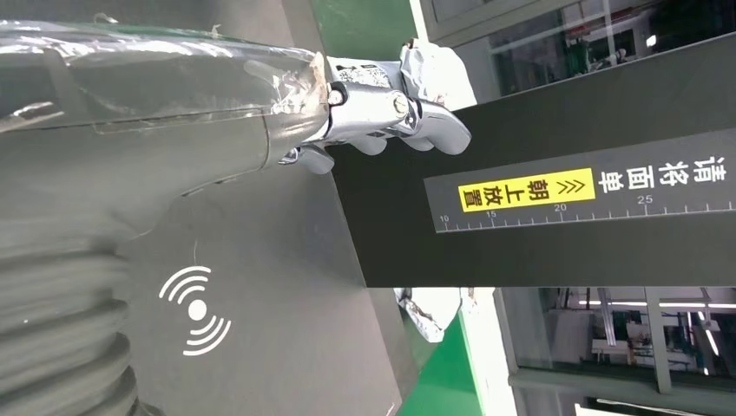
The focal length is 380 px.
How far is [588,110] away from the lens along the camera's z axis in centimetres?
23.5

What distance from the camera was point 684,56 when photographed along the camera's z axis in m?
0.205

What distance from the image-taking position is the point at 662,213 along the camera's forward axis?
23.2 centimetres

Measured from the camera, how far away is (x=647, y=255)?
24.4 cm

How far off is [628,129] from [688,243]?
80mm

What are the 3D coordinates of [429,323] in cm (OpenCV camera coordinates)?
(7.3, 14.5, 45.5)

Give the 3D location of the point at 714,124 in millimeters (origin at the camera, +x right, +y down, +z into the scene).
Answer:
(193, -45, 207)

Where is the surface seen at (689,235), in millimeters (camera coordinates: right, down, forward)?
(198, 19, 228)

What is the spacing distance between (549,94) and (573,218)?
0.088 meters

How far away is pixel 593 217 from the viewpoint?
0.253 m

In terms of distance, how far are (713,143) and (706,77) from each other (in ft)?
0.122

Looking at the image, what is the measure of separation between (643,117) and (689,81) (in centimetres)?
2.7

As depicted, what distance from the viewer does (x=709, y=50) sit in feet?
0.652

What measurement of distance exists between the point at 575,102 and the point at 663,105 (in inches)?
1.82

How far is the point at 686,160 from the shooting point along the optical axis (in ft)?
0.714

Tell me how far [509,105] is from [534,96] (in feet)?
0.054

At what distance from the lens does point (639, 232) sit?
24.2 cm

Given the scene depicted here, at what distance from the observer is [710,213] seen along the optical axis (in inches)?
8.66
